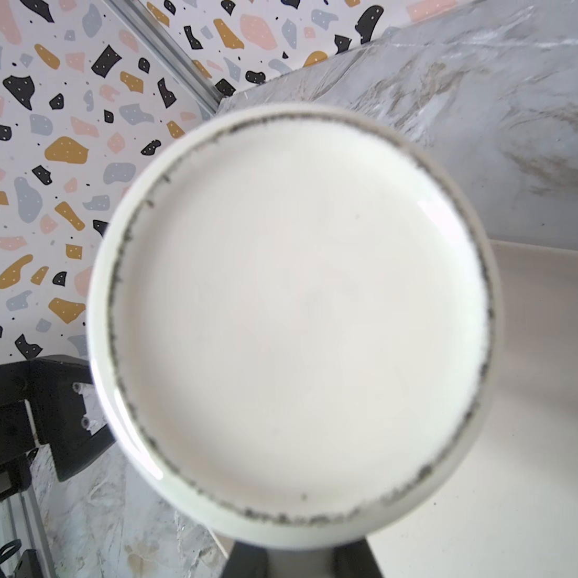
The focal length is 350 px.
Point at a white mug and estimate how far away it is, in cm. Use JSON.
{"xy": [295, 297], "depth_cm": 6.4}
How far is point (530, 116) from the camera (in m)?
0.27
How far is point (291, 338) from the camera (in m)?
0.06
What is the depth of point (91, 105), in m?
0.60
